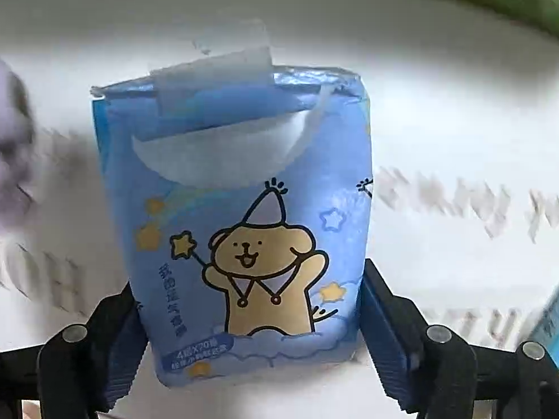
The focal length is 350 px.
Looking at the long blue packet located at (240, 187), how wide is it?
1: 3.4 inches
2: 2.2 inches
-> 2
